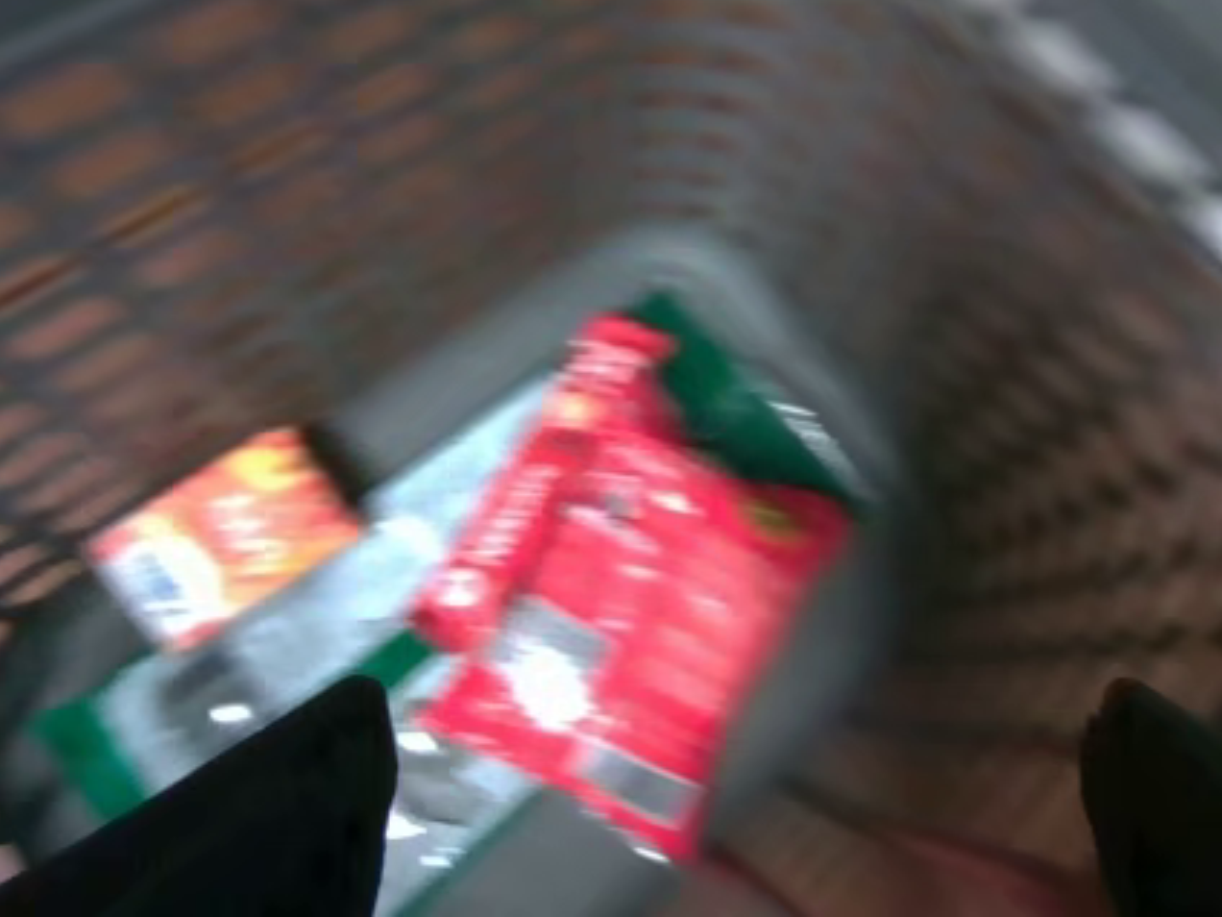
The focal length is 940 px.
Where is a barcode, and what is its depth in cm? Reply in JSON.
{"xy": [621, 774], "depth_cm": 34.4}
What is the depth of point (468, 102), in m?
0.302
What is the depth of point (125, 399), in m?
0.296
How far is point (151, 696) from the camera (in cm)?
34.0
